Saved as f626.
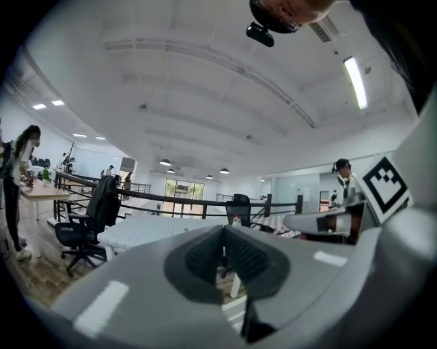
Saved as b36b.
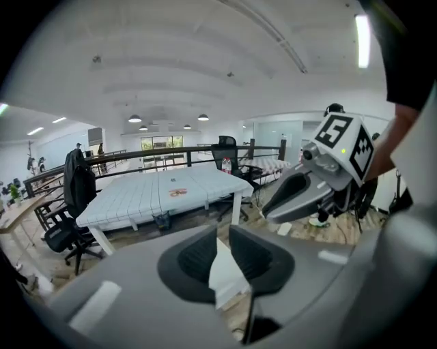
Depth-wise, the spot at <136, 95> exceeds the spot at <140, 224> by 5.9 feet.
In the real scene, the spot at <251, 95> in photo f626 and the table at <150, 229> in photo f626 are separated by 10.6 feet, point to point.
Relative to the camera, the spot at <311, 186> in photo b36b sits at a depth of 0.4 feet.
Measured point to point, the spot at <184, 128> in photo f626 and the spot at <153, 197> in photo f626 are 11.4 feet apart.
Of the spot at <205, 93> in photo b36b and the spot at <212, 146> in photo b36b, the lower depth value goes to the spot at <212, 146> in photo b36b.
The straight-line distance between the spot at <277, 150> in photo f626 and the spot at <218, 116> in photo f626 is 8.7 feet.
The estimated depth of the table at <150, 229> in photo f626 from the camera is 2.5 feet.
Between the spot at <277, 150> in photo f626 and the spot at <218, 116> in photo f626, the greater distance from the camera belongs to the spot at <277, 150> in photo f626.
